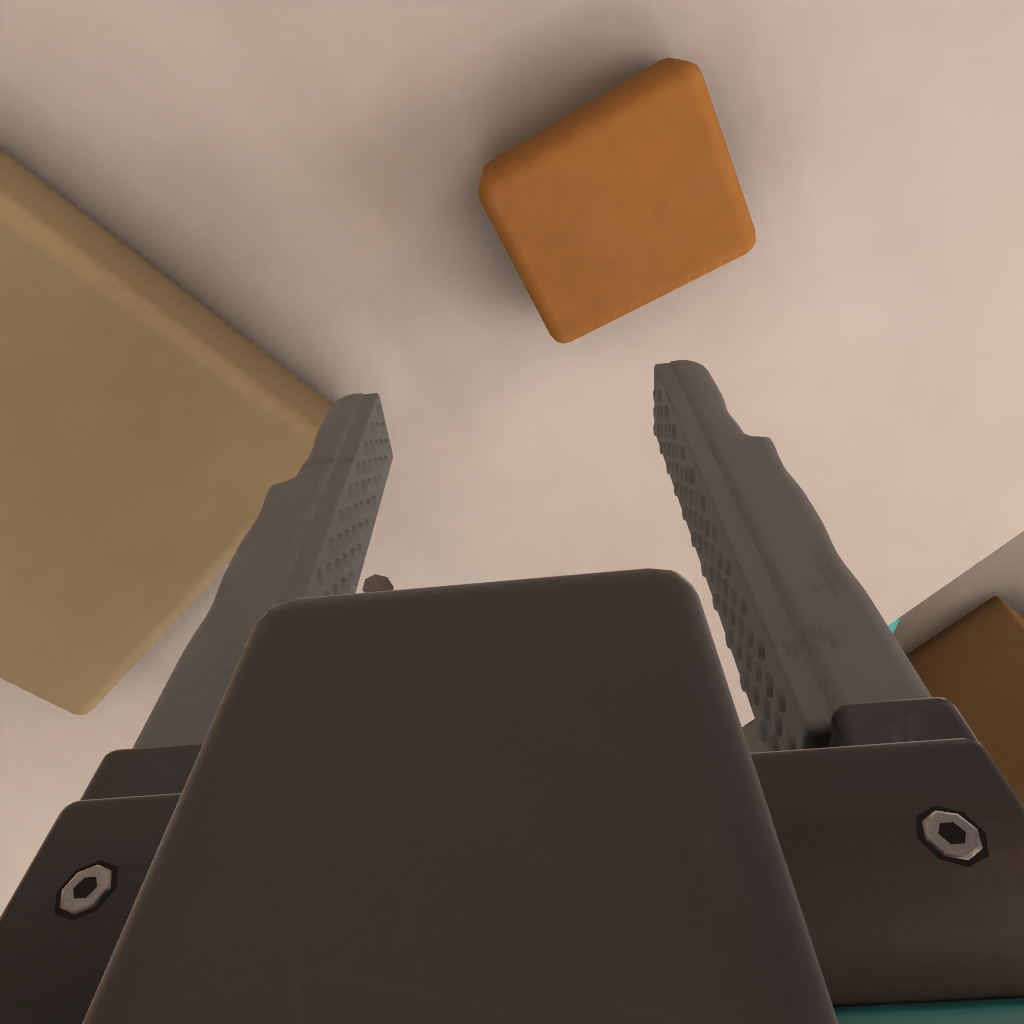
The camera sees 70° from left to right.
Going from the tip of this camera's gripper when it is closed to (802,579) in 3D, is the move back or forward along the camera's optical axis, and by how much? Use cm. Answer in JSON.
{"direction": "back", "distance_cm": 7.2}

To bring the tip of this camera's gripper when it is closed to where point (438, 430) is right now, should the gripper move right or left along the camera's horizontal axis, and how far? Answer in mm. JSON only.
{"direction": "left", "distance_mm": 25}

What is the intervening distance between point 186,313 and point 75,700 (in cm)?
15.6

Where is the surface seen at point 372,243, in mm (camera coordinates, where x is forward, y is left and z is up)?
(204, 39, 74)

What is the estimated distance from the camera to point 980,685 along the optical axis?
1139 millimetres

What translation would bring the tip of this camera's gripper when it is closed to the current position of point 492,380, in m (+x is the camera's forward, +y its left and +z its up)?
(0.059, 0.008, 0.018)

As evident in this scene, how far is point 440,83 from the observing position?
7.18 inches

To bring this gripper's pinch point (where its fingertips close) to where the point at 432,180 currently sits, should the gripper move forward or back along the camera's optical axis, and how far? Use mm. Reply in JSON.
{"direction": "forward", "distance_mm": 28}

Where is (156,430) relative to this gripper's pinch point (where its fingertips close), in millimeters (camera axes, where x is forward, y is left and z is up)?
(40, 102, 0)

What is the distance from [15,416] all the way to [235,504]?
6.3 cm

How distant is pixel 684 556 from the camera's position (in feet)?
0.86

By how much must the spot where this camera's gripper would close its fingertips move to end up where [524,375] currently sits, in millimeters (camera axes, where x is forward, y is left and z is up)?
(58, -2, 19)

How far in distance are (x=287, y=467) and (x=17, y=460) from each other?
0.08 meters

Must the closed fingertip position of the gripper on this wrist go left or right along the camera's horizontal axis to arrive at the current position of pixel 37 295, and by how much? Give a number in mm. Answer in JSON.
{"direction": "left", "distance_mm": 122}

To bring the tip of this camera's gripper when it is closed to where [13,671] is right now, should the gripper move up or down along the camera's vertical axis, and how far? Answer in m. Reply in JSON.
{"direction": "down", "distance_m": 0.079}

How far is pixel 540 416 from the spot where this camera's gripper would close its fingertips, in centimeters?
6.6

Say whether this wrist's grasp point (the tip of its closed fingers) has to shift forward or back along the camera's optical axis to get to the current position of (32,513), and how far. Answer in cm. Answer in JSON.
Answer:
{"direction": "forward", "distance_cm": 5.6}

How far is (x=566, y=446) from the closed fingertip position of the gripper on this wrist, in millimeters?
73

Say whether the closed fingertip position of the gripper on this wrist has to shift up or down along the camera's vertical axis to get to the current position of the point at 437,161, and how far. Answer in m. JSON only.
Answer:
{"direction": "up", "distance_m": 0.069}

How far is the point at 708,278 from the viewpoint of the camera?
0.21m
